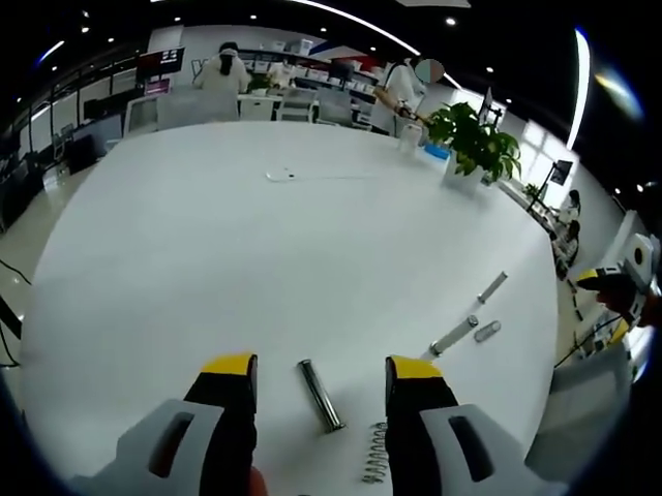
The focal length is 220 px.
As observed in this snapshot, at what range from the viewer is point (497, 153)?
0.500 meters

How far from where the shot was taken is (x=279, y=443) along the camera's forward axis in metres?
0.107

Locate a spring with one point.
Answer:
(374,453)

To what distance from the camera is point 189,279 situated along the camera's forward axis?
18.5 centimetres

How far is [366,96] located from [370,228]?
233.07 inches

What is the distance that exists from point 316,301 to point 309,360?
63 millimetres

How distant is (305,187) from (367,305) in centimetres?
24.5

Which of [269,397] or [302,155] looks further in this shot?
[302,155]

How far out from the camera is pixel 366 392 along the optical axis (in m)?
0.148

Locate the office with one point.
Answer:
(222,67)

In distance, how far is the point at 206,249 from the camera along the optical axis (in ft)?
0.713

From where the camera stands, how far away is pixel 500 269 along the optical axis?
0.345m

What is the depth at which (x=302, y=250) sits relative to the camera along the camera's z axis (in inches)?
9.88

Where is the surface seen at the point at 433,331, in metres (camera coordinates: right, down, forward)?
(0.116, 0.079, 0.206)

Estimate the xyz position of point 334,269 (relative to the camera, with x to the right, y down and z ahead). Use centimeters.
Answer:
(1.0, 1.3, 24.1)

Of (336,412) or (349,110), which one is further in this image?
(349,110)

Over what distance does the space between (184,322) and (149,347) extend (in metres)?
0.042

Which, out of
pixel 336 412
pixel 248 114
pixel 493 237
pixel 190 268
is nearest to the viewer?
pixel 336 412

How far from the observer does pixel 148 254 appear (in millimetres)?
189
